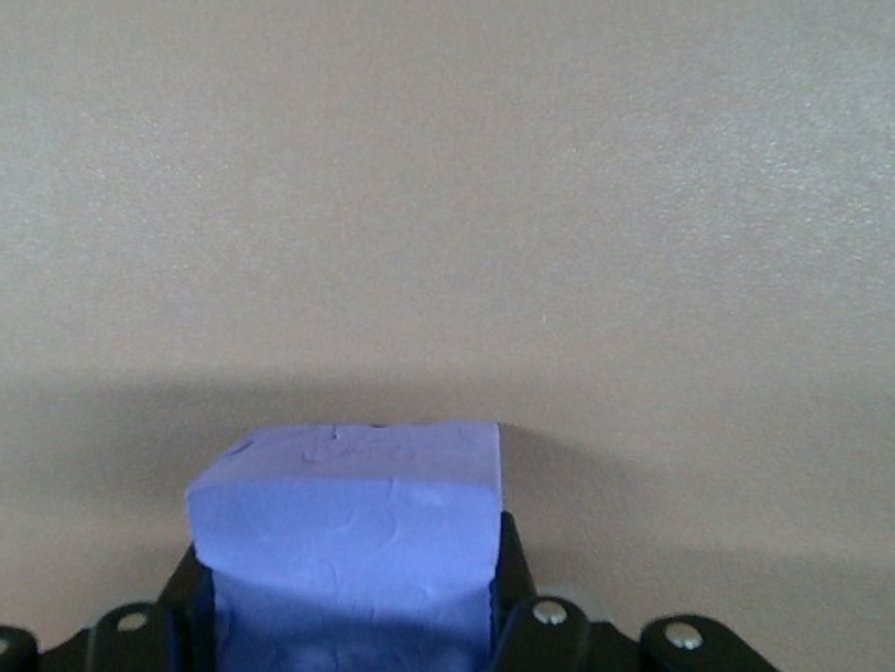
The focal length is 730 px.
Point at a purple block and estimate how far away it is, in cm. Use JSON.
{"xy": [348, 541], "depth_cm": 12.3}
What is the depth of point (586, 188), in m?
0.177
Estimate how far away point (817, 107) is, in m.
0.169
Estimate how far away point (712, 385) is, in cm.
17.2
